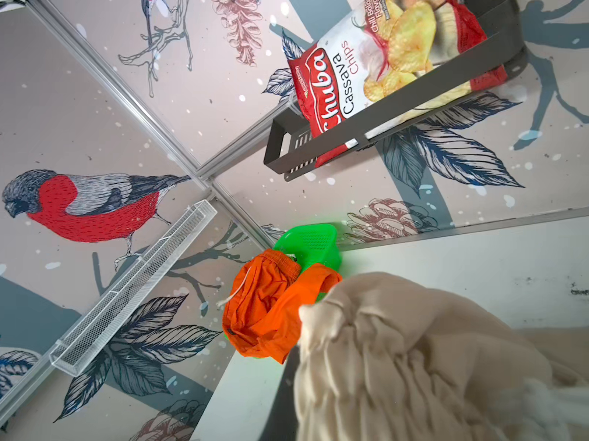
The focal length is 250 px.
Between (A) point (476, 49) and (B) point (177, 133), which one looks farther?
(B) point (177, 133)

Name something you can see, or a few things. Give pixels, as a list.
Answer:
- bunched waistband (397, 363)
- orange shorts (267, 305)

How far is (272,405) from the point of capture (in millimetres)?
558

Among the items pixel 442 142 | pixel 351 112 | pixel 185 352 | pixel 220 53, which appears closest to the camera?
pixel 351 112

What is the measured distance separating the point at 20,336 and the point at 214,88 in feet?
2.124

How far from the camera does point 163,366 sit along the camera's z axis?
27.66 inches

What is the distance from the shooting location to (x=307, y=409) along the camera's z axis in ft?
0.223

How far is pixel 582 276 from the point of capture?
0.348 metres

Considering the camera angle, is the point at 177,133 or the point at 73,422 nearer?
the point at 73,422

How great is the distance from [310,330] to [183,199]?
2.685 ft

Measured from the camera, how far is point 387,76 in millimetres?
317

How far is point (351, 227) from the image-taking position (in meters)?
0.745

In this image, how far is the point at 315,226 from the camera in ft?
2.519

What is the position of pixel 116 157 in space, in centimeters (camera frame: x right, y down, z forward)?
(-48.9, -16.4, 71.3)

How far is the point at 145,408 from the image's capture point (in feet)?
2.165

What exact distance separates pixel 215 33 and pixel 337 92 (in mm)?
333

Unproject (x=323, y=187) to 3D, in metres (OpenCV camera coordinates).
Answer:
(0.083, -0.086, 0.695)
